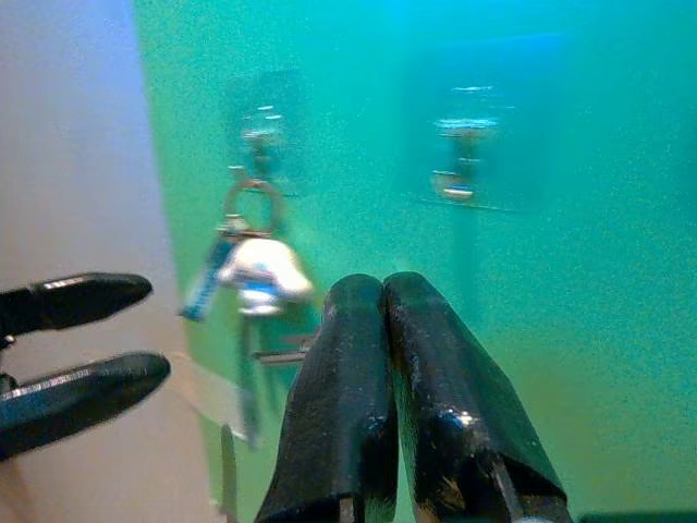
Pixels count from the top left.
depth of point [65, 316]: 9.4 in
point [292, 217] z-depth: 7.7 in
distance camera to point [305, 405]: 2.4 in
